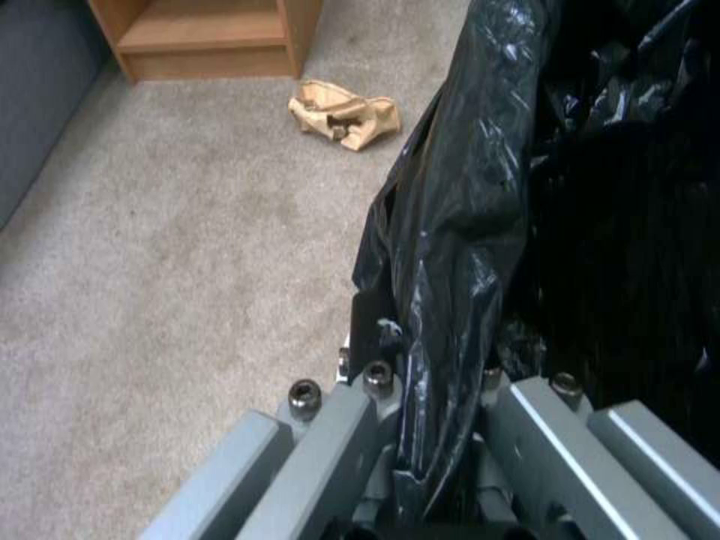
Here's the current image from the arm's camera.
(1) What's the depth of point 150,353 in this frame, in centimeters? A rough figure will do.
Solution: Its depth is about 47 centimeters.
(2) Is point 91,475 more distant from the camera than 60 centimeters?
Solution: No.
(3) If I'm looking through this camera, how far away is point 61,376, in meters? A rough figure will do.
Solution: Approximately 0.47 meters.
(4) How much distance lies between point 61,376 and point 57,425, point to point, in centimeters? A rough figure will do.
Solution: It comes to 5 centimeters.
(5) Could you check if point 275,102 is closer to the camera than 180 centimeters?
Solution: Yes.
